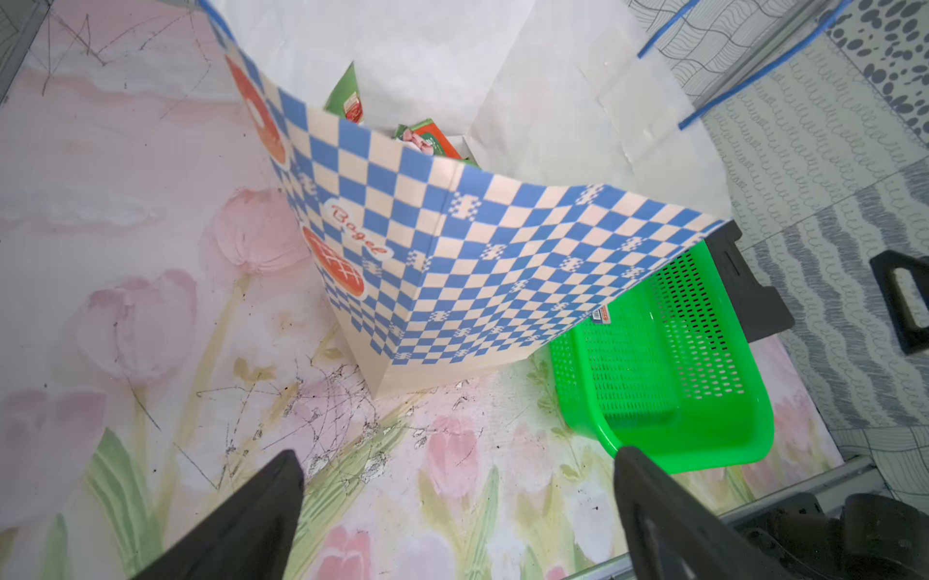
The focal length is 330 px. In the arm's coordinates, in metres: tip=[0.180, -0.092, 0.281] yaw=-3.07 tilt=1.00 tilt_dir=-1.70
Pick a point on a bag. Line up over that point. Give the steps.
Bag: pixel (469, 260)
Spot straight below the gripper: (377, 470)
Gap right in the picture ≈ 0.014 m
Gap up in the picture ≈ 0.084 m
Picture right, in the arm's axes = (cos(yaw), sin(yaw)) = (cos(-3.07), sin(-3.07)) = (-0.997, -0.072)
Picture up, in the arm's axes = (-sin(yaw), cos(yaw)) = (0.072, -0.997)
Move = gap right × picture right + gap up × picture up = 0.014 × (-0.997, -0.072) + 0.084 × (0.072, -0.997) = (-0.008, -0.085) m
New position = tip + move = (0.180, -0.092) + (-0.008, -0.085) = (0.172, -0.177) m
Length of the move = √((-0.008)² + (-0.085)²) = 0.085 m
Lined up before moving (within 0.02 m)? 0.085 ≥ 0.02, so no
